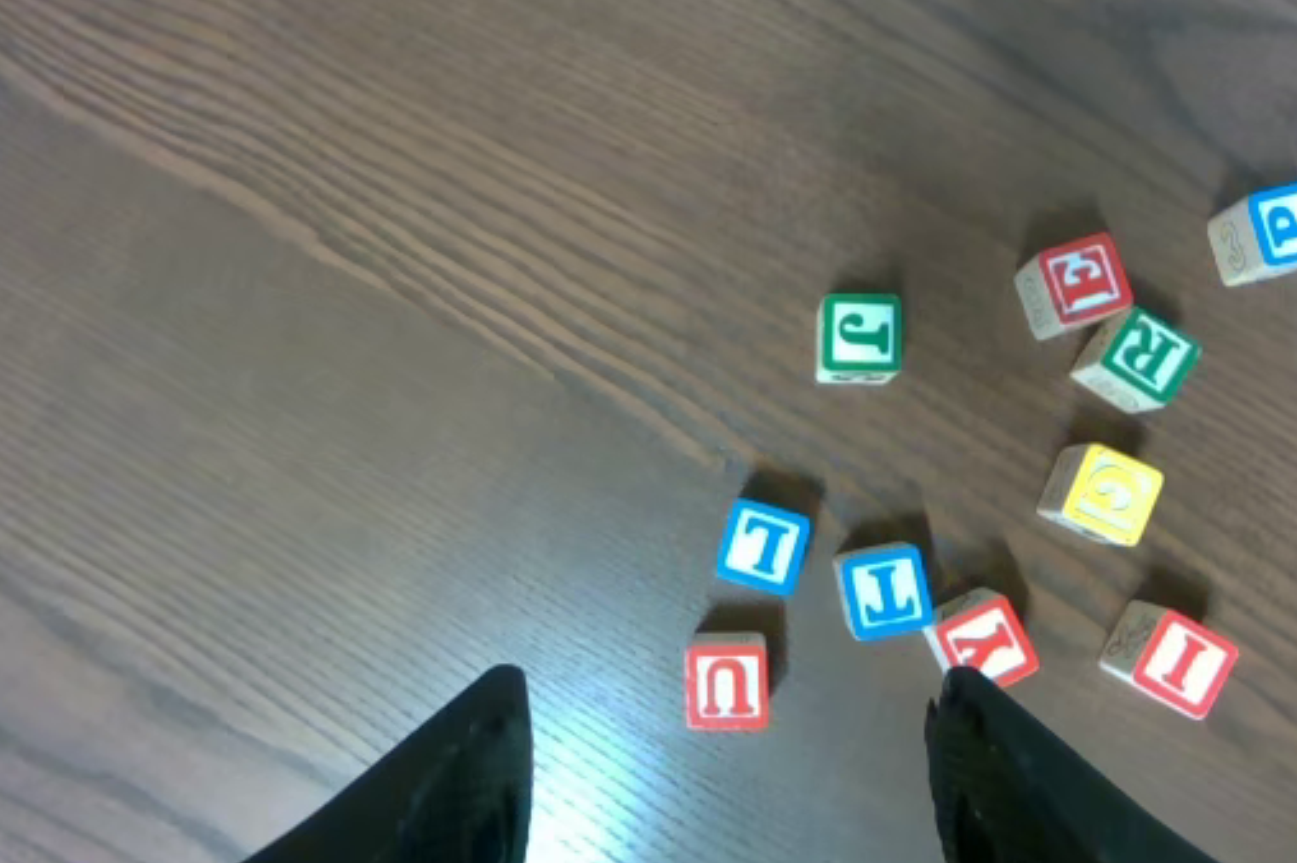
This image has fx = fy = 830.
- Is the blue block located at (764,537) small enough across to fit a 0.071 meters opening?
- yes
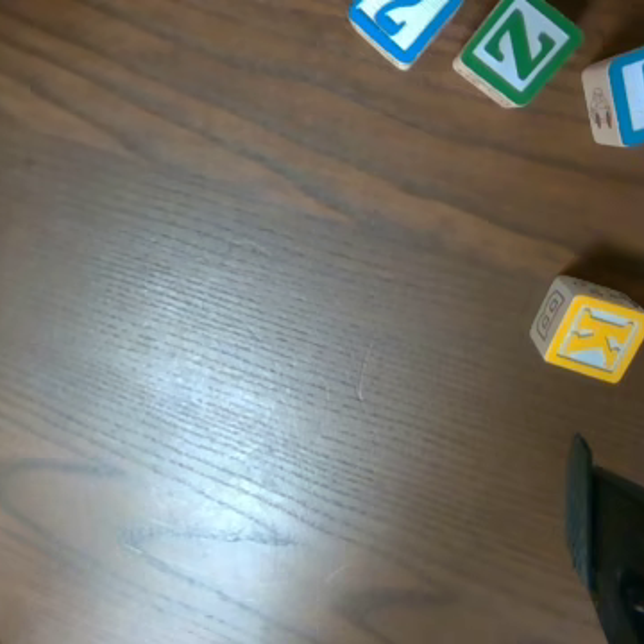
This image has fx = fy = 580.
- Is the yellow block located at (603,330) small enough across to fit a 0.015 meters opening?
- no
